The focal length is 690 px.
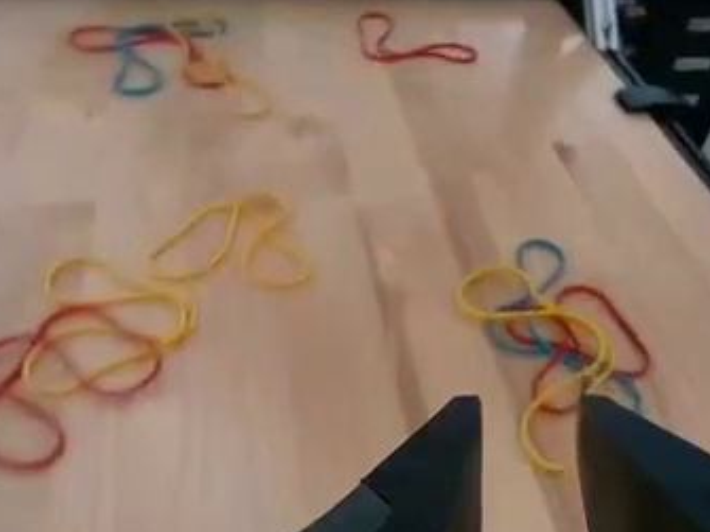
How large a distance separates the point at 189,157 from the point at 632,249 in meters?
0.269

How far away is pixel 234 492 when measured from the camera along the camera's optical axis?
0.272 metres

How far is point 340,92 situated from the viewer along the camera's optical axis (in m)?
0.502

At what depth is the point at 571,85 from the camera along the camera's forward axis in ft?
1.722

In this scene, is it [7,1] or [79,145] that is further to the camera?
[7,1]

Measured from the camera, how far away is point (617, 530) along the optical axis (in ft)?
0.266

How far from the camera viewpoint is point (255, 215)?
39.8 cm

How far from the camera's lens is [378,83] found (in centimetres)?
51.4

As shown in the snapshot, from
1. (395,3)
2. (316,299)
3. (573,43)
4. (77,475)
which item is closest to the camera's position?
(77,475)

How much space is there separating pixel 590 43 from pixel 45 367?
19.16 inches

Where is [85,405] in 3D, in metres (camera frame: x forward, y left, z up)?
(0.303, 0.110, -0.059)

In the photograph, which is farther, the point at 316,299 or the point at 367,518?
the point at 316,299

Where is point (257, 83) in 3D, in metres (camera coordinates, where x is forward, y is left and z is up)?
(0.507, 0.065, 0.126)

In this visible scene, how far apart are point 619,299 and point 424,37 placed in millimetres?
313

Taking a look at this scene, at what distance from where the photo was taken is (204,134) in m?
0.456

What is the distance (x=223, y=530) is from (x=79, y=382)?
0.321 ft

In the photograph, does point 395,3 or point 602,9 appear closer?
point 602,9

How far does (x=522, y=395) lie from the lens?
0.305 metres

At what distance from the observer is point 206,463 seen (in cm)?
28.2

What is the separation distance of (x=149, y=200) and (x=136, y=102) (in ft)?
0.344

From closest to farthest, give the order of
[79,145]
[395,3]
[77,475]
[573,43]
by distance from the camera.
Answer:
[77,475] < [79,145] < [573,43] < [395,3]

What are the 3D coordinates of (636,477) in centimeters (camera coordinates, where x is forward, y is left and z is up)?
(7.4, -3.2, -2.4)

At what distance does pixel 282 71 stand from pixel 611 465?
0.476 metres
